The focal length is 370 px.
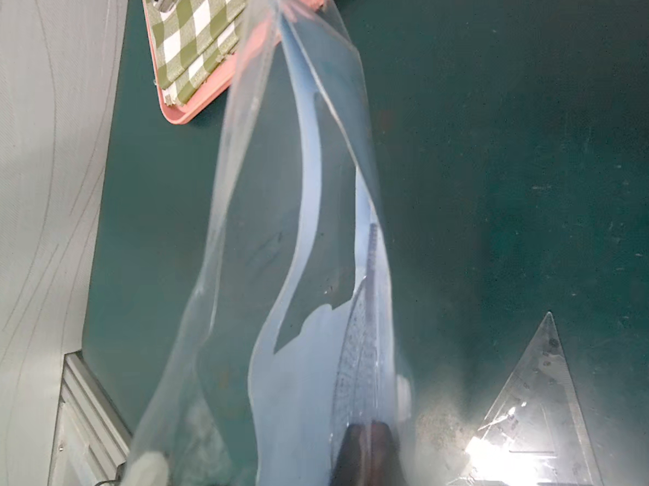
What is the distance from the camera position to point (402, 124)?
9.33 inches

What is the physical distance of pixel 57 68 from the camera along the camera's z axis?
0.45 m

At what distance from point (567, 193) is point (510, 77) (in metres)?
0.07

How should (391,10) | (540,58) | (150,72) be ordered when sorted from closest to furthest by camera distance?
(540,58), (391,10), (150,72)

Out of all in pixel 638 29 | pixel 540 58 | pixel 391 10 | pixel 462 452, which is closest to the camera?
pixel 638 29

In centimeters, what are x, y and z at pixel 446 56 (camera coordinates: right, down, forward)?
(7.5, -10.6, 21.7)

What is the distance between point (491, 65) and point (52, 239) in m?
0.56

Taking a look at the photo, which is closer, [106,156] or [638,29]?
[638,29]

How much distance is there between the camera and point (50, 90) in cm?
45.4

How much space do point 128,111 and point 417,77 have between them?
394mm

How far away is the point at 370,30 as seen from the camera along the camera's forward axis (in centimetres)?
25.2

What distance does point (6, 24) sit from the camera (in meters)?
0.41

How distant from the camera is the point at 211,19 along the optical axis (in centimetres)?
34.0

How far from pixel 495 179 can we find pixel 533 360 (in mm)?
94

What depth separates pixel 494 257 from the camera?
200 millimetres

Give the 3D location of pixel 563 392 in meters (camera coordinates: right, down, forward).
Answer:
(0.123, 0.072, 0.179)

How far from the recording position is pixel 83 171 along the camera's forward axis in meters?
0.51

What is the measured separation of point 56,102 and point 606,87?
54.5cm

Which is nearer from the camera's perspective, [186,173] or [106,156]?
[186,173]

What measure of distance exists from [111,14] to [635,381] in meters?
0.59

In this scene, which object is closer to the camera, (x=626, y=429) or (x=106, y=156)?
(x=626, y=429)

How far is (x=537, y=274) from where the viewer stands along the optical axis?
0.612ft

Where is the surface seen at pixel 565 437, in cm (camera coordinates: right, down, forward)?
(12.4, 9.3, 17.9)
